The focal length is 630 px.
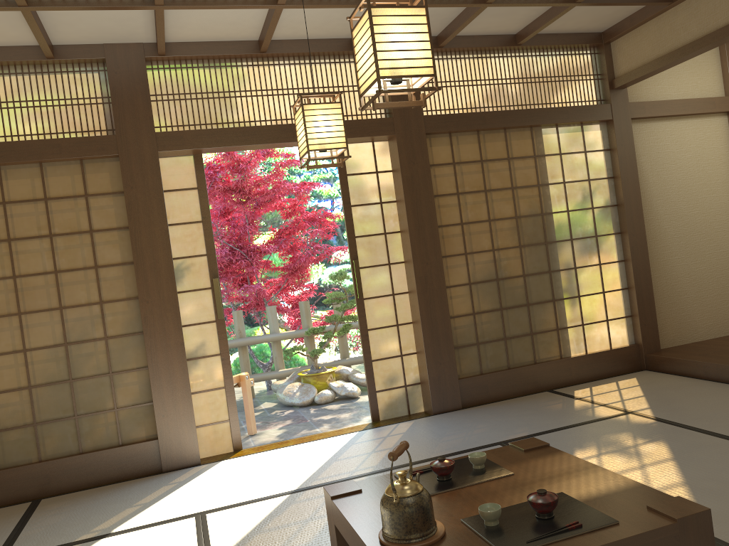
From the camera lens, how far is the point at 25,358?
4.23 metres

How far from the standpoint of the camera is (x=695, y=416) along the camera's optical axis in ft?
13.2

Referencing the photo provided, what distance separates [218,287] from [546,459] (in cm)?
283

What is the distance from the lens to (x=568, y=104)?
5.52 meters

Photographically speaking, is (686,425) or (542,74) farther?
(542,74)

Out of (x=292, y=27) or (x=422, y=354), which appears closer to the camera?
(x=292, y=27)

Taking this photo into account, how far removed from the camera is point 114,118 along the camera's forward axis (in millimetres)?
4348

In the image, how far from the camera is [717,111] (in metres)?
5.88

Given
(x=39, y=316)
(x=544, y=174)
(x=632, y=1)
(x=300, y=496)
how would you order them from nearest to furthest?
(x=300, y=496)
(x=39, y=316)
(x=632, y=1)
(x=544, y=174)

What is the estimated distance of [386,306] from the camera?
5.10m

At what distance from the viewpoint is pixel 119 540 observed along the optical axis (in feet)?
10.6

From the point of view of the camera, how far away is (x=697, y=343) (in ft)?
18.9

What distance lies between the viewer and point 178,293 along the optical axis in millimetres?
4629

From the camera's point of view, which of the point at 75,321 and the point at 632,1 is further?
the point at 632,1

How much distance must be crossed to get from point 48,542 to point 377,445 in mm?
2037

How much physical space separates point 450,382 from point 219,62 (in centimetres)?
301

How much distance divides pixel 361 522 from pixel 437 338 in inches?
113

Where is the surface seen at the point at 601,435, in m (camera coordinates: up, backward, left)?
(-1.00, -3.90, -1.46)

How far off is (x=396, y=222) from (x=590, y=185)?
1.81 m

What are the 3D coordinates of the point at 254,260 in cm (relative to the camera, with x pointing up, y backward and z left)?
(15, -759, 132)

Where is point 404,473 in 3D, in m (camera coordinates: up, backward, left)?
(-0.65, -2.05, -0.13)

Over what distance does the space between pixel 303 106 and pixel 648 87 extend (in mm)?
3906

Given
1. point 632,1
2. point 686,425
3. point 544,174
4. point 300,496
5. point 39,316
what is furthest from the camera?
point 544,174
